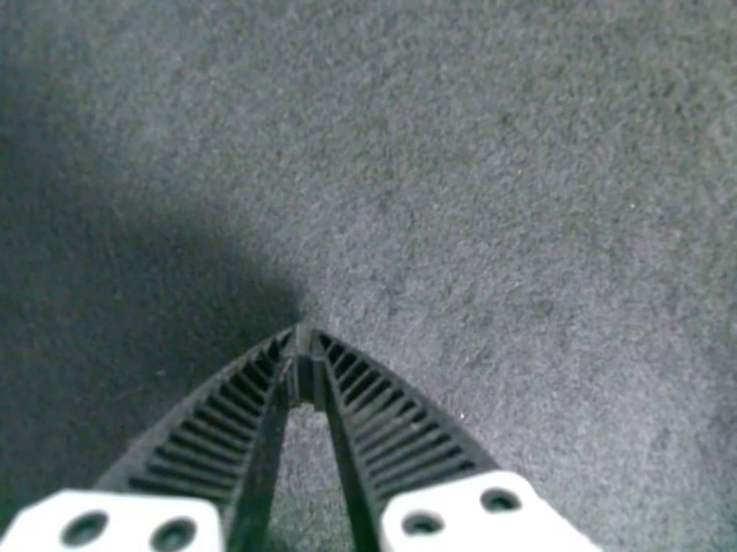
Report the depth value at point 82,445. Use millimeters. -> about 120 millimeters
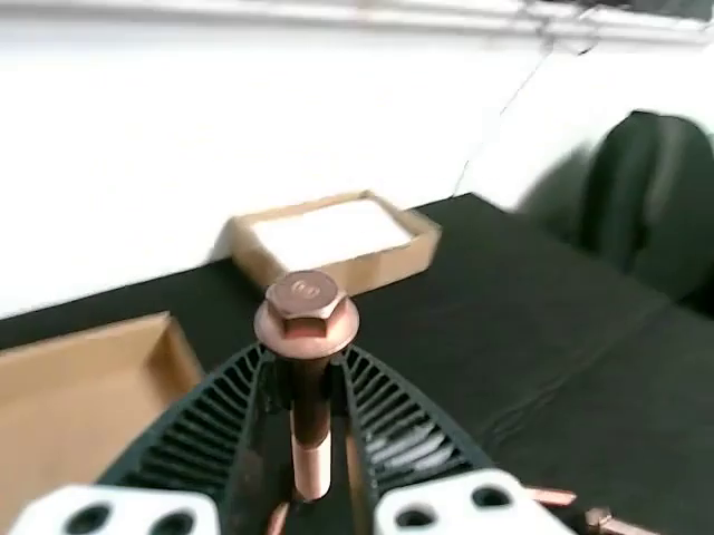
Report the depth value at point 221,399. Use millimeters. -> about 97 millimeters
